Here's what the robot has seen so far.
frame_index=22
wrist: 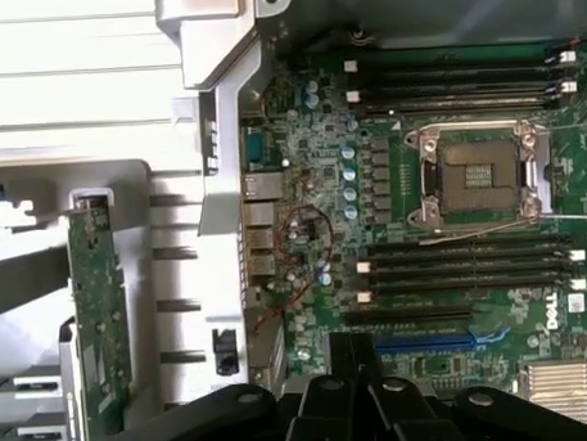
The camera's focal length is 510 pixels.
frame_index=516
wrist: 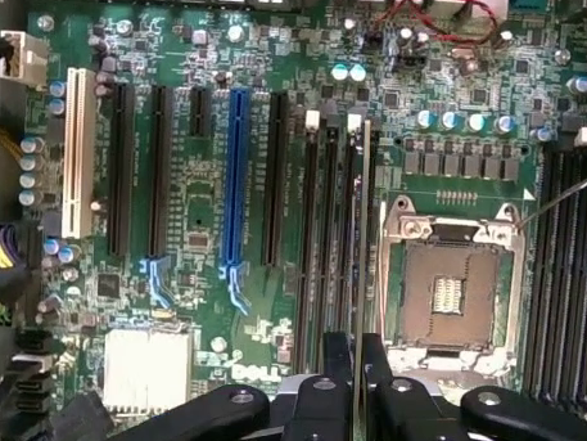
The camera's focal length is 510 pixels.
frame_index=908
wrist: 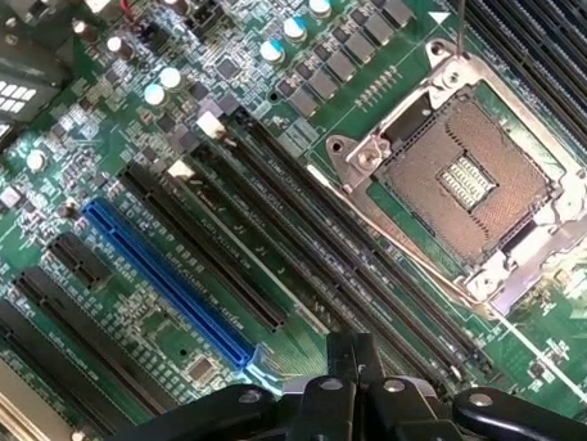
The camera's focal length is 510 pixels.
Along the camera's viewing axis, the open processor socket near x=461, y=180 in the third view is 20.4 cm out.
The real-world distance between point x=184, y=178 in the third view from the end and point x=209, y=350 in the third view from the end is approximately 18.8 cm.
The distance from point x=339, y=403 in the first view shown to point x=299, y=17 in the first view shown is 22.1 cm.
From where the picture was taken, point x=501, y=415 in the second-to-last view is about 9.9 cm away.
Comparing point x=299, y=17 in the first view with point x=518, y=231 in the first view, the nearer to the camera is point x=299, y=17 in the first view.
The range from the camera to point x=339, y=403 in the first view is 10.4 cm.
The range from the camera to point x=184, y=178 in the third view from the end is 37.5 cm.
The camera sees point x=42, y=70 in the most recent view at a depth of 19.1 cm.
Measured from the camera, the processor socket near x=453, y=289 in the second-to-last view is 26.7 cm away.
